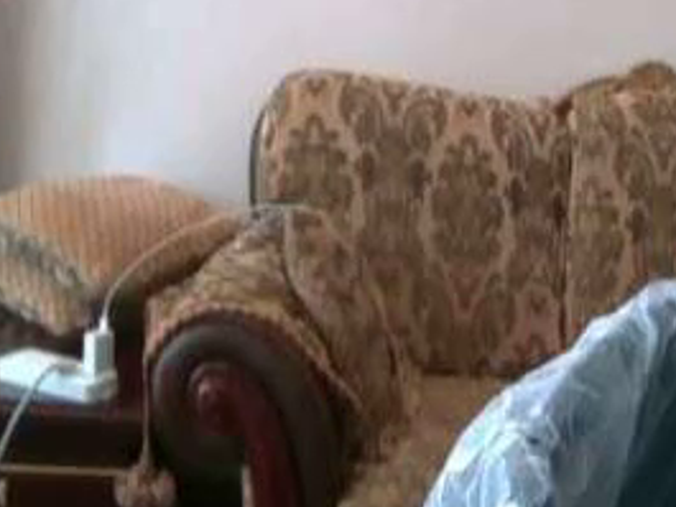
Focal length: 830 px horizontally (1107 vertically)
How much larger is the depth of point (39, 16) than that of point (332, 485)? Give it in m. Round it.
about 0.8 m
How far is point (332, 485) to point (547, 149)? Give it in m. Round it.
about 0.9 m
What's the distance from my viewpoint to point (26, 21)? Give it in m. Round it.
about 2.3 m
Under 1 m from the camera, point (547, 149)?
no
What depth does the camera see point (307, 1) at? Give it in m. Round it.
about 2.3 m
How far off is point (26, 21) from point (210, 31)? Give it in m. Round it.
about 0.5 m
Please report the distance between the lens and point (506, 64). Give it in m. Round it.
about 2.3 m
